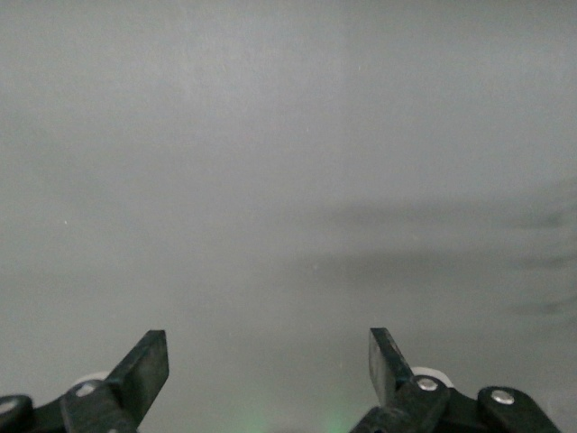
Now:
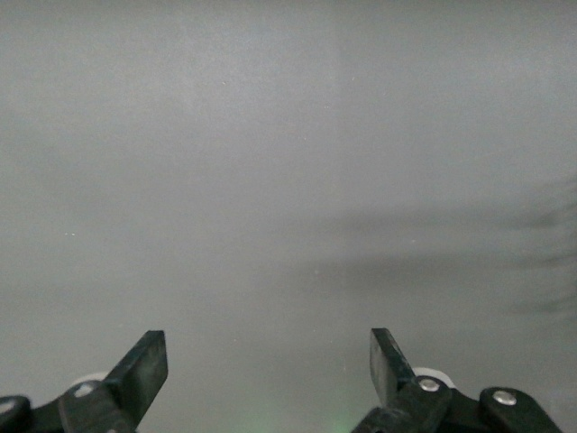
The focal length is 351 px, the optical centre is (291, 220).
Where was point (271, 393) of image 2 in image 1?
[266, 389]
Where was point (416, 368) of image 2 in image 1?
[414, 368]
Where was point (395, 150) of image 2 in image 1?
[400, 143]
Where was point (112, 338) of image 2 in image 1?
[104, 330]
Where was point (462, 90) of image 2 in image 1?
[471, 83]
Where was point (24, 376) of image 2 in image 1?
[13, 366]
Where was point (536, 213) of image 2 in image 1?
[543, 212]
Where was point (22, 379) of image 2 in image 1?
[12, 369]
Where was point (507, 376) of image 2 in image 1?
[505, 376]
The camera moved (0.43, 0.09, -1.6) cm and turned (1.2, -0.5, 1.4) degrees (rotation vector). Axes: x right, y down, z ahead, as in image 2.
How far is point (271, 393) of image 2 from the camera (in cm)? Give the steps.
In image 1: (266, 389)
Lens distortion: small
Without the rotation = (266, 389) rotated by (-1.2, 0.5, -1.4) degrees = (273, 399)
Disparity in y = 399 − 393 = 6 px, too small to triangulate
Depth ≈ 61.4 cm
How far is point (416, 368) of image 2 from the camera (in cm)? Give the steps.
In image 1: (414, 368)
Lens distortion: small
Without the rotation = (414, 368) rotated by (-1.2, 0.5, -1.4) degrees = (422, 374)
Disparity in x = 422 − 416 = 6 px, too small to triangulate
Depth ≈ 59.4 cm
